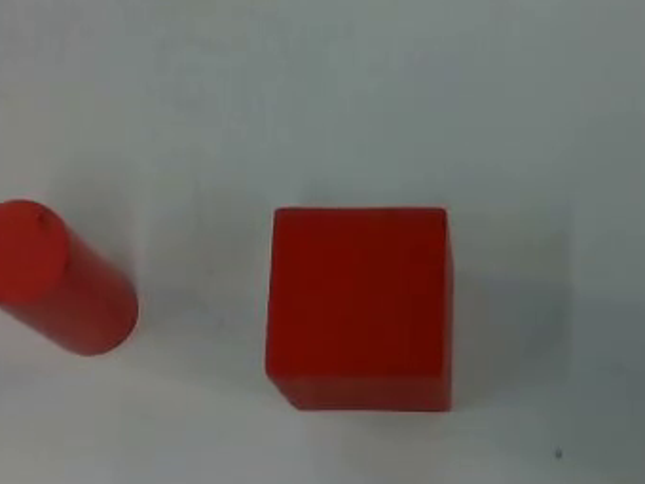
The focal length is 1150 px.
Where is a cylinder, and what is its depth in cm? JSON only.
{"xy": [25, 262], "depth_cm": 30.3}
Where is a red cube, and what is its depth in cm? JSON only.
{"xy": [363, 276], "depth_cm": 30.3}
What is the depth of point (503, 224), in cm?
36.0
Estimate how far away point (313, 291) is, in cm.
30.3
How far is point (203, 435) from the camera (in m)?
0.350
